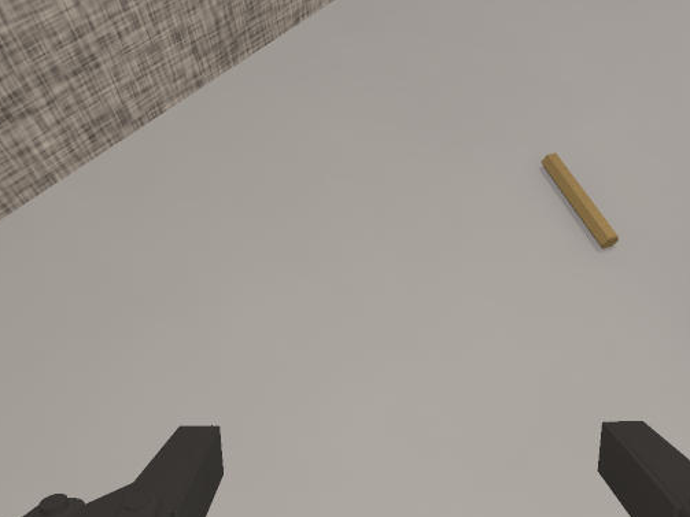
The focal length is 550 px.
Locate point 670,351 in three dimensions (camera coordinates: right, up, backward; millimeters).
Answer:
(124, -36, -209)

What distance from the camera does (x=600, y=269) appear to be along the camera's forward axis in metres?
0.233

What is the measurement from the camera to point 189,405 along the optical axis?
0.203 meters

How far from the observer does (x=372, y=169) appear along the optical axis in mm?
273

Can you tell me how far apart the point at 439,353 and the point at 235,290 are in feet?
0.290

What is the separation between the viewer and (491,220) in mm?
251

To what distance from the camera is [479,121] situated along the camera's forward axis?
0.291 meters

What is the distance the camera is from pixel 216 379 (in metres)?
0.209

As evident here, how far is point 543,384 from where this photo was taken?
203 millimetres

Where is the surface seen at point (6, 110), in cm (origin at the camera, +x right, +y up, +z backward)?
(-28.6, 12.4, -47.8)

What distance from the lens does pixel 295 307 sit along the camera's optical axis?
0.227 meters

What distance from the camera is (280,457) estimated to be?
7.49 inches

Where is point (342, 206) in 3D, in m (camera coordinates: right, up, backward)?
(-0.001, 0.024, -0.259)
